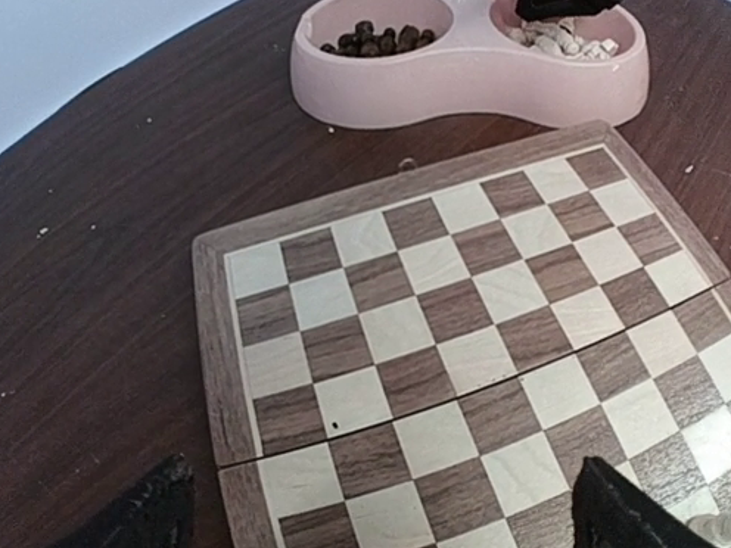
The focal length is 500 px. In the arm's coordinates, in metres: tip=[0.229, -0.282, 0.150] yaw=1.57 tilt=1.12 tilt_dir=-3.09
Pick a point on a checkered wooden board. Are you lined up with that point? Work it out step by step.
Checkered wooden board: at (457, 486)
Going straight down, the gripper lands at: (413, 534)
Gap right in the image ≈ 0.019 m
Gap up in the image ≈ 0.020 m
Image right, in the arm's axes = (cos(yaw), sin(yaw)) = (cos(1.57), sin(1.57)) = (0.001, 1.000)
Image up, in the arm's axes = (-sin(yaw), cos(yaw)) = (-1.000, 0.001)
Move = gap right * image right + gap up * image up = 0.019 * (0.001, 1.000) + 0.020 * (-1.000, 0.001) = (-0.020, 0.019) m
Target = tip + move = (0.229, -0.282) + (-0.020, 0.019) = (0.209, -0.263) m
Distance to move = sqrt((-0.020)^2 + 0.019^2) = 0.028 m
Lined up (within 0.02 m)? 0.028 >= 0.02, so no
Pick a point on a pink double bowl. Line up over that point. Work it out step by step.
Pink double bowl: at (473, 69)
Going straight down, the gripper lands at: (413, 534)
Gap right in the image ≈ 0.055 m
Gap up in the image ≈ 0.294 m
Image right, in the arm's axes = (cos(yaw), sin(yaw)) = (cos(1.57), sin(1.57)) = (0.001, 1.000)
Image up, in the arm's axes = (-sin(yaw), cos(yaw)) = (-1.000, 0.001)
Move = gap right * image right + gap up * image up = 0.055 * (0.001, 1.000) + 0.294 * (-1.000, 0.001) = (-0.294, 0.055) m
Target = tip + move = (0.229, -0.282) + (-0.294, 0.055) = (-0.065, -0.227) m
Distance to move = sqrt((-0.294)^2 + 0.055^2) = 0.299 m
Already lined up (within 0.02 m)? 0.299 >= 0.02, so no
